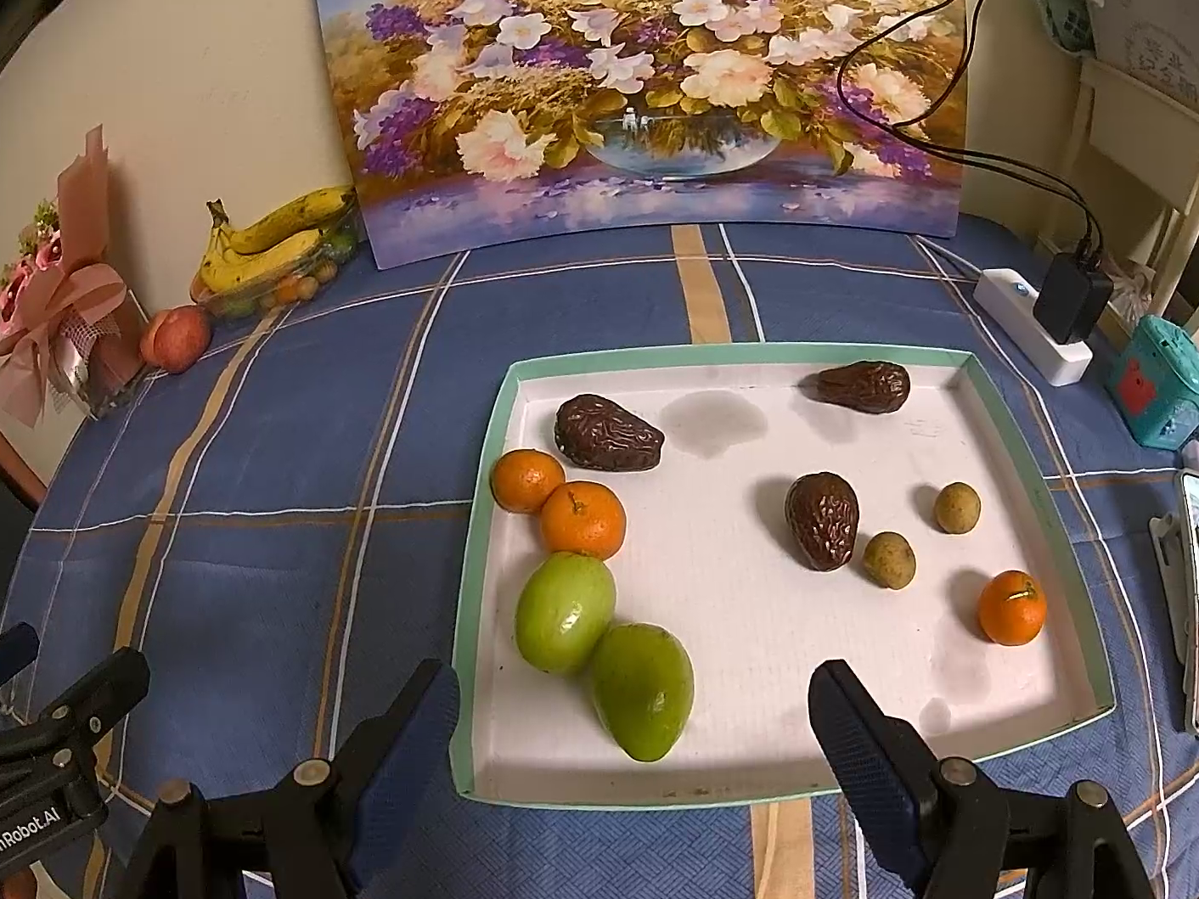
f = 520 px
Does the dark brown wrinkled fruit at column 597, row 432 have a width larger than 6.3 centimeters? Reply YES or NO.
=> NO.
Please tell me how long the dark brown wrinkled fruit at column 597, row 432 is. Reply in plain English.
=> I make the dark brown wrinkled fruit at column 597, row 432 about 5.4 centimeters.
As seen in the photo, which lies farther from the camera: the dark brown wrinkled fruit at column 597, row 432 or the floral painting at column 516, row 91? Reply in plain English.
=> That would be the floral painting.
